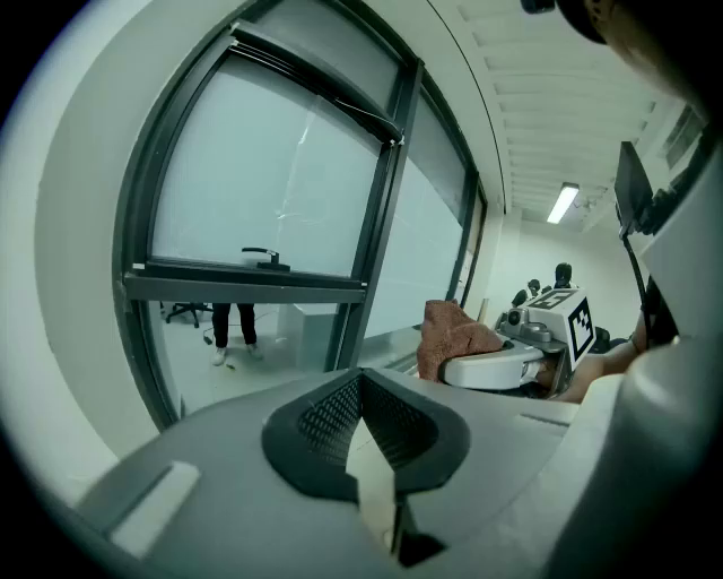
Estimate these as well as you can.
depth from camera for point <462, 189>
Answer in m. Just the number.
1.680

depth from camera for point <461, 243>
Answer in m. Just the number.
1.980

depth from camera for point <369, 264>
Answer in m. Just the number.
0.830

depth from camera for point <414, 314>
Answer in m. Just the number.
1.502

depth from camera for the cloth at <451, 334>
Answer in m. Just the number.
0.152

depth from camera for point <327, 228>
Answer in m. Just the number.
0.706

